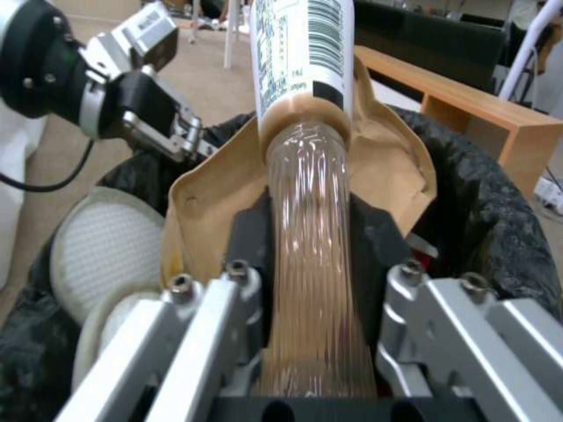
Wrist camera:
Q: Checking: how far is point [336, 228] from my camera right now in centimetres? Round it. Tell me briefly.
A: Roughly 11 cm.
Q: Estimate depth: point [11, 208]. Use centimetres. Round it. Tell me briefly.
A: It's 67 cm away.
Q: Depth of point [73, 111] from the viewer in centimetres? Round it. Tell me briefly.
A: Approximately 21 cm.
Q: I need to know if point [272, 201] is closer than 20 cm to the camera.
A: Yes
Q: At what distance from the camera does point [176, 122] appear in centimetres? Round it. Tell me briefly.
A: I'd estimate 23 cm.
